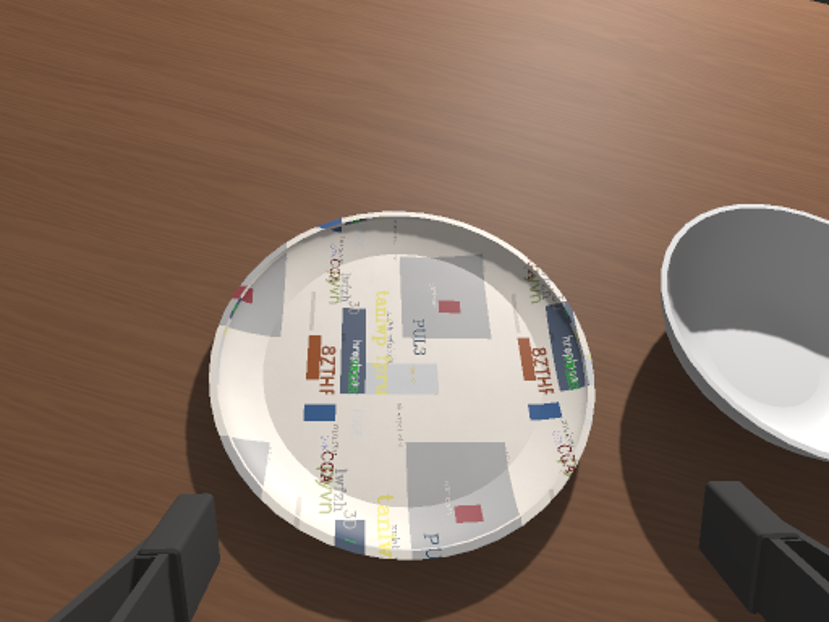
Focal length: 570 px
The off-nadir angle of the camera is 33°.
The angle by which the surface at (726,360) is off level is 0°.
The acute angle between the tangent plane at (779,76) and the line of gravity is 90°.
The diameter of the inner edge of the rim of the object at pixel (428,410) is 18.5 centimetres.
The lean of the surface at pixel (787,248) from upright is 35°.
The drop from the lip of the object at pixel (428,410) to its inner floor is 1.1 centimetres.
